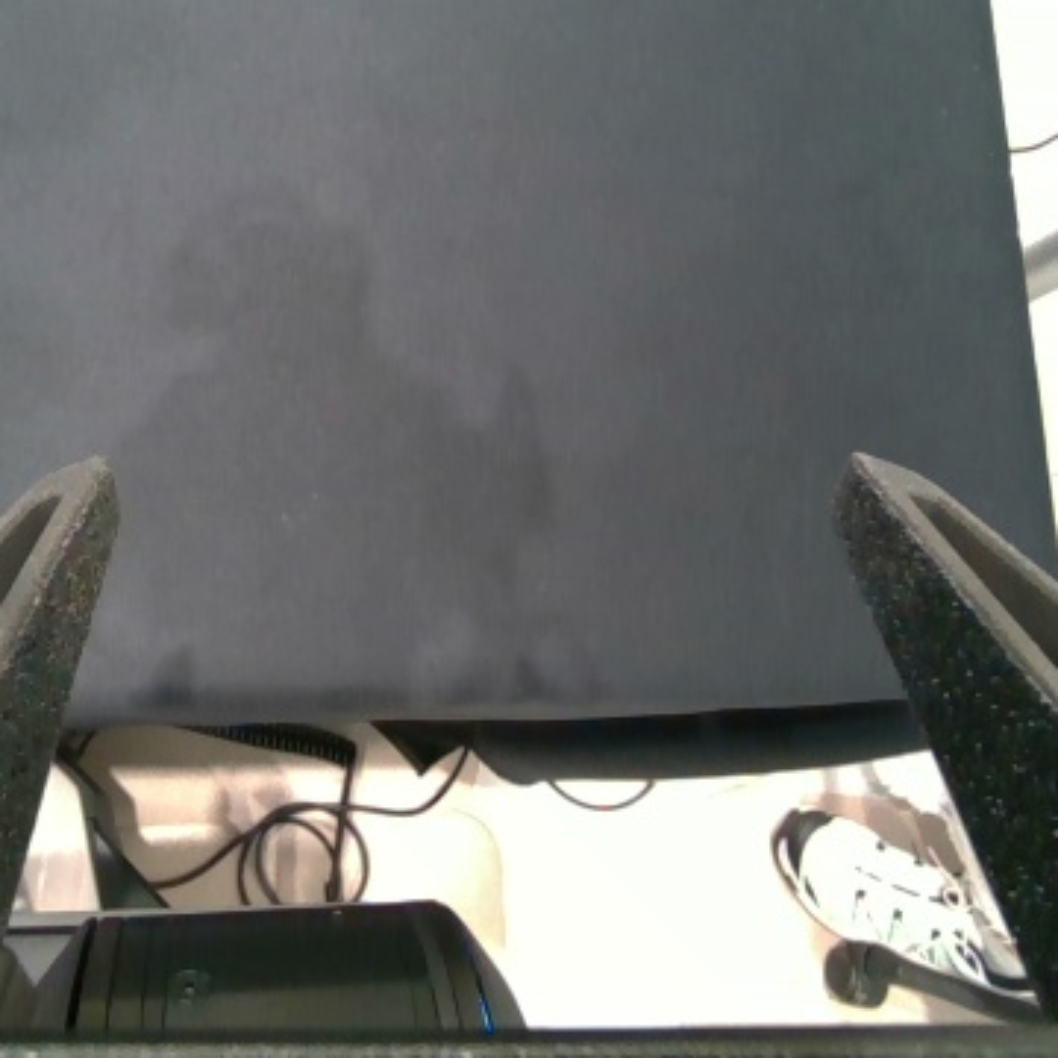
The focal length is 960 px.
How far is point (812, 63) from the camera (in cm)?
34.6
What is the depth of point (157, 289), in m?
0.29
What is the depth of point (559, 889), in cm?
107.3
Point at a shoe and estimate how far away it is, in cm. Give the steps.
Location: (877, 894)
Opposite edges: (884, 945), (926, 861)
Span in pixels = sqrt((926 - 884)^2 + (945 - 861)^2) = 94 px
True span: about 10.7 cm
Distance from the camera = focal length * true span / span in pixels = 960 * 10.7 / 94 = 109.3 cm
